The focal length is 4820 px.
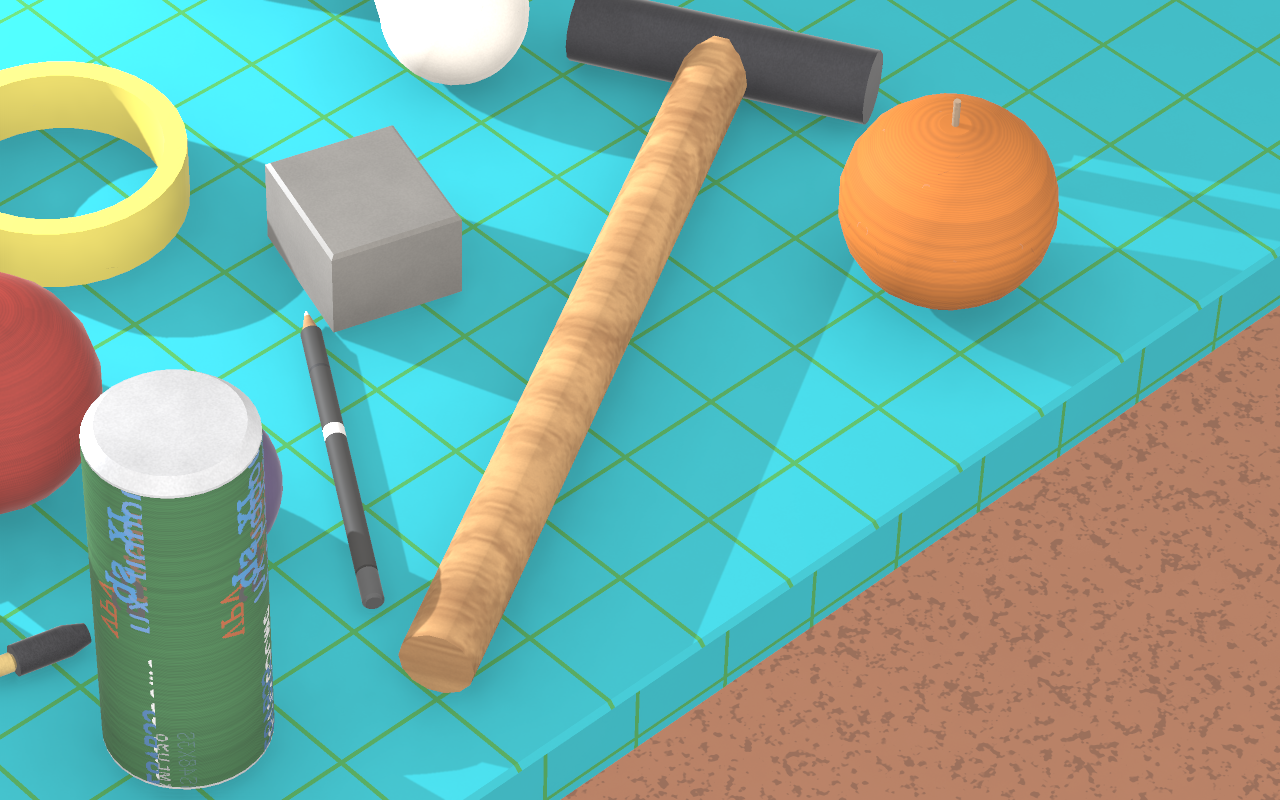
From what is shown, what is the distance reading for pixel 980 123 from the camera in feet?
5.285

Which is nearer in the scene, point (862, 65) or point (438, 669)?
point (438, 669)

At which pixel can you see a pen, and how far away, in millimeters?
[341,465], 1572 millimeters

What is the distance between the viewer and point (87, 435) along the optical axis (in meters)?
1.400

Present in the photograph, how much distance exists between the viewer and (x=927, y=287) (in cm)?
161.2

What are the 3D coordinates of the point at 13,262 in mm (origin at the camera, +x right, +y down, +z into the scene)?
(-212, -47, 1635)

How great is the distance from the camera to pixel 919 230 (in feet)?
5.247

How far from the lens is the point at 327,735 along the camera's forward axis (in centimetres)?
149.6

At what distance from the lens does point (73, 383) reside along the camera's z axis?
5.013ft

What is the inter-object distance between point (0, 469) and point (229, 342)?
129 millimetres

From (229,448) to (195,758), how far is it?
0.118 meters

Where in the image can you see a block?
(364, 228)

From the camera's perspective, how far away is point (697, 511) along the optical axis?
1.571 meters

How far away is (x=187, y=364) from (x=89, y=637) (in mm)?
135

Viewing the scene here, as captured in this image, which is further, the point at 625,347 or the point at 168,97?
the point at 168,97

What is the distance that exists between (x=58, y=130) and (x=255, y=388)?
0.497 ft

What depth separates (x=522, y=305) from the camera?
1.641 meters

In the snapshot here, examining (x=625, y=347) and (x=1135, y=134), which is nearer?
(x=625, y=347)

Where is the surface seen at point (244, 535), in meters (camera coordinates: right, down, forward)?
(-0.116, 0.040, 1.412)
